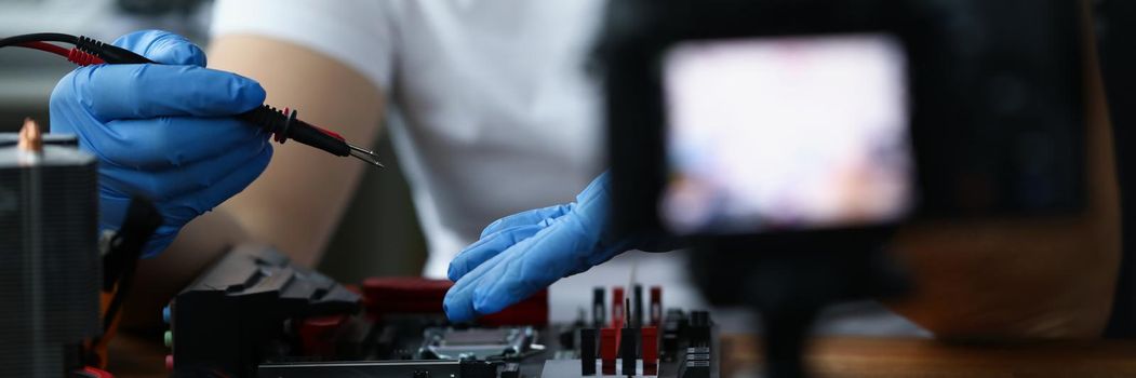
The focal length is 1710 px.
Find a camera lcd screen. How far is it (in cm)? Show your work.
Position in the image: (786, 133)
Edges: (666, 145), (909, 119)
Apparent size = sqrt((909 - 666)**2 + (145 - 119)**2) = 244 px
Real size ~ 7.5 cm
Depth = focal length * real size / apparent size = 1710 * 7.5 / 244 = 52.6 cm
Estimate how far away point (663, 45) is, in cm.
51.7
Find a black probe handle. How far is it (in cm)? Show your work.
Position in the image: (252, 117)
Edges: (77, 38), (350, 153)
Apparent size = sqrt((350 - 77)**2 + (153 - 38)**2) = 296 px
Real size ~ 12.7 cm
Depth = focal length * real size / apparent size = 1710 * 12.7 / 296 = 73.4 cm
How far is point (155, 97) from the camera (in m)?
0.741
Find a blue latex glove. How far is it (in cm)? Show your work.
Position in the image: (162, 131)
Edges: (63, 79), (253, 178)
Apparent size = sqrt((253 - 63)**2 + (178 - 79)**2) = 214 px
Real size ~ 9.5 cm
Depth = focal length * real size / apparent size = 1710 * 9.5 / 214 = 75.9 cm
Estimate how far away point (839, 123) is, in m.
0.529
